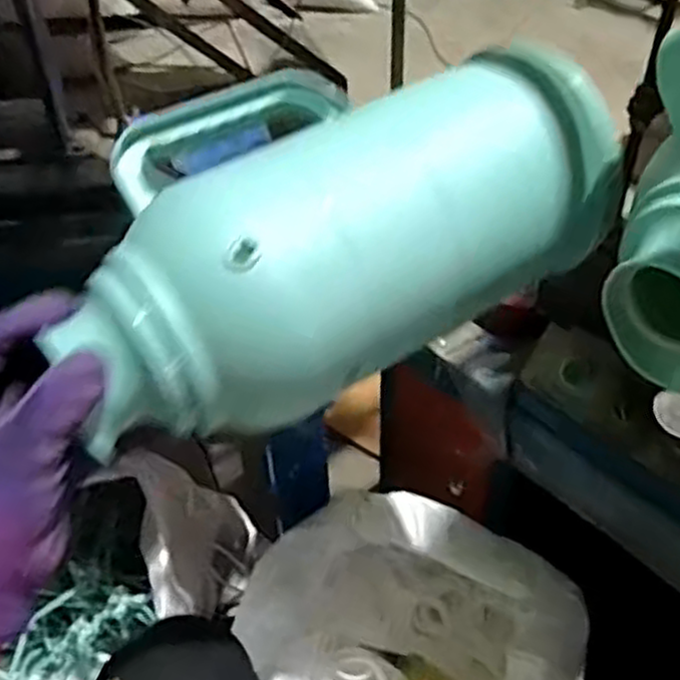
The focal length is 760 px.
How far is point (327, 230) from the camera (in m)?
0.403
